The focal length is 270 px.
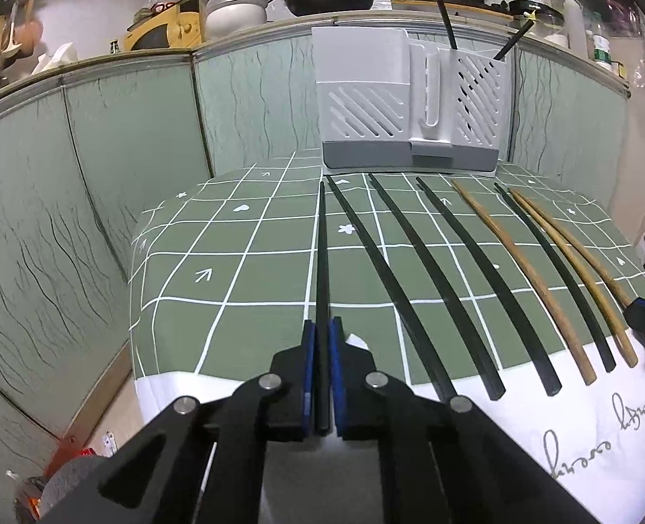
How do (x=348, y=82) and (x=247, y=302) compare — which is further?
(x=348, y=82)

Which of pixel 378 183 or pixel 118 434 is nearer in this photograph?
pixel 378 183

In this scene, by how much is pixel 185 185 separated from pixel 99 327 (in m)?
0.481

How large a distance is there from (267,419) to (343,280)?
10.2 cm

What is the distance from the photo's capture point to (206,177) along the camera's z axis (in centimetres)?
81.6

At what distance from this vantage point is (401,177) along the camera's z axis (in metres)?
0.290

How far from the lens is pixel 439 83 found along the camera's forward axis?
9.40 inches

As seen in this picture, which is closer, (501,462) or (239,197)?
(501,462)

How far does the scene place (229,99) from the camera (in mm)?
659

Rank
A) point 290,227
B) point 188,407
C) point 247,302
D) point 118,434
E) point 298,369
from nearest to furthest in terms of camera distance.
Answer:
point 188,407 < point 298,369 < point 247,302 < point 290,227 < point 118,434

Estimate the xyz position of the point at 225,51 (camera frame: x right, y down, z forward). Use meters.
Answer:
(-0.276, -0.604, 0.567)

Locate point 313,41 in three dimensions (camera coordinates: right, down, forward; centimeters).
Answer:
(-0.9, -24.7, 22.9)

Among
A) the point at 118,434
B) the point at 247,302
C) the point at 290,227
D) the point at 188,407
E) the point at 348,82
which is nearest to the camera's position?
the point at 188,407

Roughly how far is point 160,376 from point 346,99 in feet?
0.968

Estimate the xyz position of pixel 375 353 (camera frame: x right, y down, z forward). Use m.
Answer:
(0.024, 0.042, 0.118)

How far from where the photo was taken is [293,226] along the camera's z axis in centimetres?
21.3

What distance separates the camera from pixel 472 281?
149 millimetres

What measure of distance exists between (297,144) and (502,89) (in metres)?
0.570

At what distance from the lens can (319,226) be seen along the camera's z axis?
20.9 cm

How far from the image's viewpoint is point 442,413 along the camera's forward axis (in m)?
0.064

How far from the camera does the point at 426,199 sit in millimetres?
241

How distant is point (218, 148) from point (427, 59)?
72.0 centimetres

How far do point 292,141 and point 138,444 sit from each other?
0.761 m
